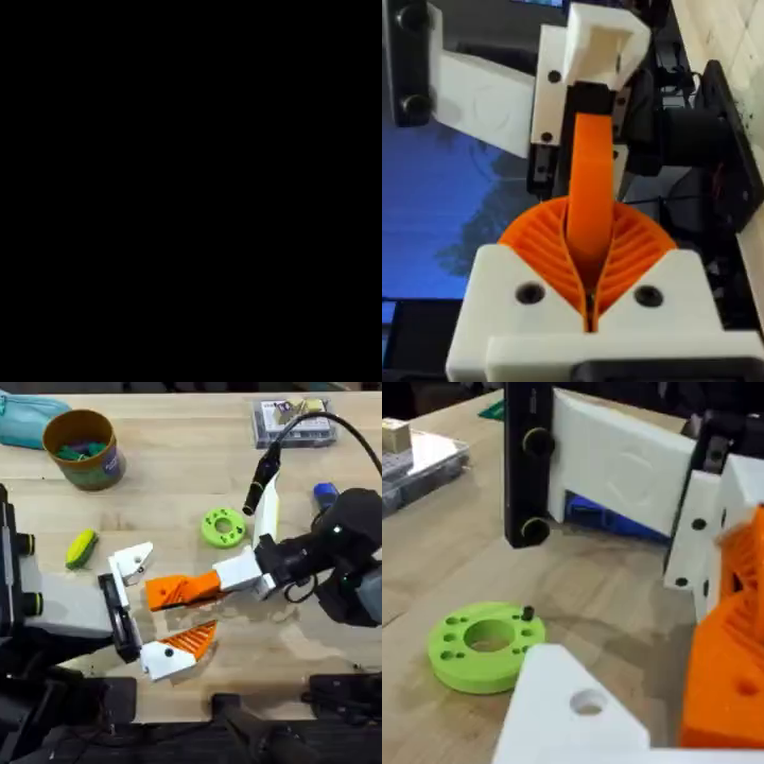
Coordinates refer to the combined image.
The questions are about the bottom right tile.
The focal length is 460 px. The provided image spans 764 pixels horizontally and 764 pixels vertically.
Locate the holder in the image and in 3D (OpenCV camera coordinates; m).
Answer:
(568, 729), at (-0.001, 0.035, 0.102)

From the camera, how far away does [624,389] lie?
1.54 meters

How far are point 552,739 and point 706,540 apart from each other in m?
0.16

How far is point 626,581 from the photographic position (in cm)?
46.1

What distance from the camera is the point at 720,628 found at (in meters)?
0.15

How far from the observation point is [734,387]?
0.28 m

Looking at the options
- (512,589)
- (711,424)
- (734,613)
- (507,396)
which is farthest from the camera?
(512,589)

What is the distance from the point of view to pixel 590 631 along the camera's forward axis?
0.40 meters

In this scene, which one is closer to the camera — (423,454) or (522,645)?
(522,645)

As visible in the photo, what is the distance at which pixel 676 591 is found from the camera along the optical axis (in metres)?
0.45

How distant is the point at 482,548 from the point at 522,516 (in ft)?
0.62

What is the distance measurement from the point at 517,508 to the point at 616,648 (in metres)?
0.15

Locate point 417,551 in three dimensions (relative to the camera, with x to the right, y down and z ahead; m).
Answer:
(-0.151, -0.021, 0.488)

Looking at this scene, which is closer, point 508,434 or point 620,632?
point 508,434

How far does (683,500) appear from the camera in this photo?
0.773 feet

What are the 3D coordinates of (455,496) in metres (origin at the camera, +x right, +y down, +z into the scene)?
(-0.137, -0.092, 0.585)

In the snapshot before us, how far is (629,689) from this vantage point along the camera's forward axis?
35.0 cm

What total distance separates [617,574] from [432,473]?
267 millimetres
